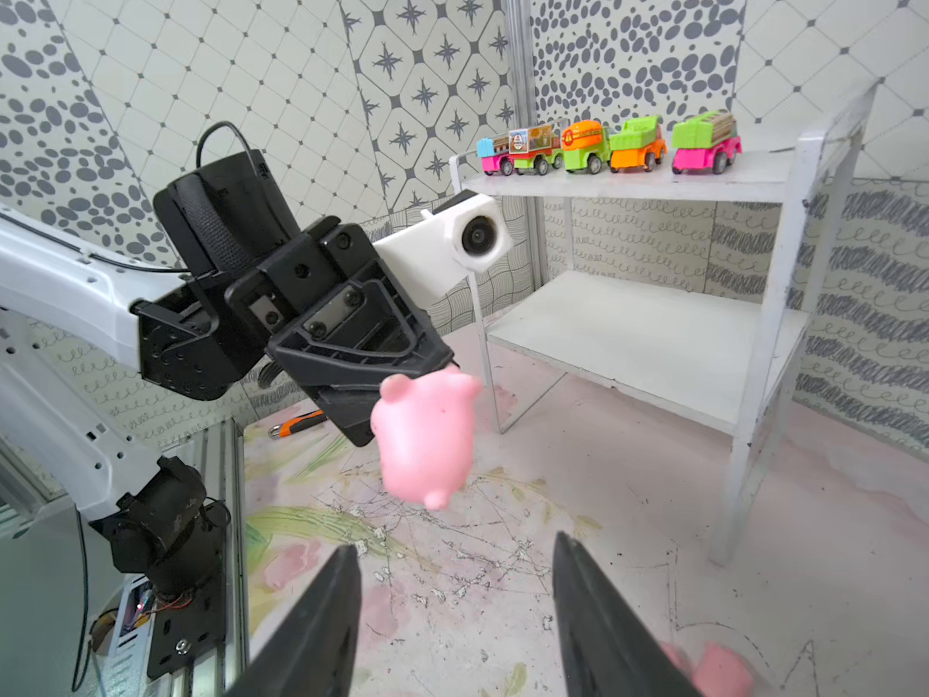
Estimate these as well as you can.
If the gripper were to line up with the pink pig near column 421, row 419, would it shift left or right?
left
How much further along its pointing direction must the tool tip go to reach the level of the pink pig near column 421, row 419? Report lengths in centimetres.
3.5
